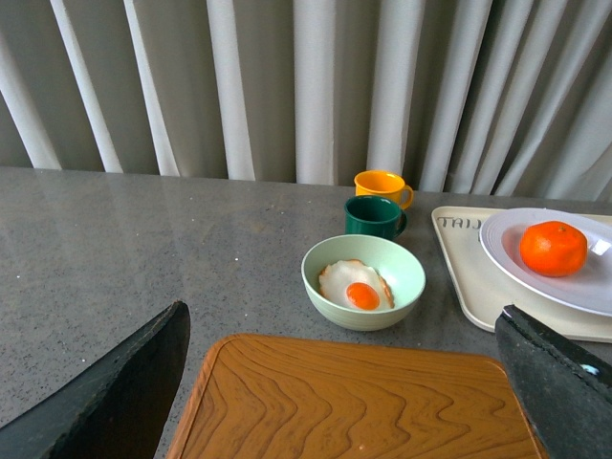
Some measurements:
**how much further forward from the jaw tips to the orange at [553, 249]
Roughly is fine. Don't use digits.**
thirty centimetres

**Does the orange at [553, 249] lie left or right of the jaws?**
right

